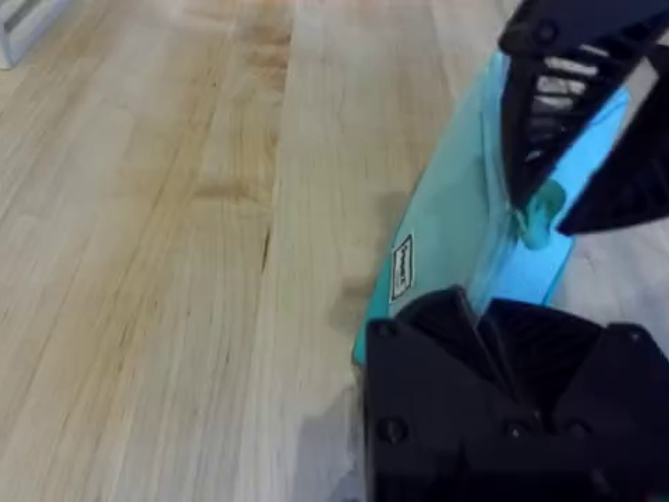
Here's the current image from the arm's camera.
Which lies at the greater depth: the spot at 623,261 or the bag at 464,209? the spot at 623,261
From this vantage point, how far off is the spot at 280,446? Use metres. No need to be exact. 0.23 m
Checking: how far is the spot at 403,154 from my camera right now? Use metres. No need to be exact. 0.37 m
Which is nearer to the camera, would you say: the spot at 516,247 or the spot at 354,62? the spot at 516,247
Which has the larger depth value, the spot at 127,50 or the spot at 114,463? the spot at 127,50
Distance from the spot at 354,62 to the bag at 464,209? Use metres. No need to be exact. 0.26 m
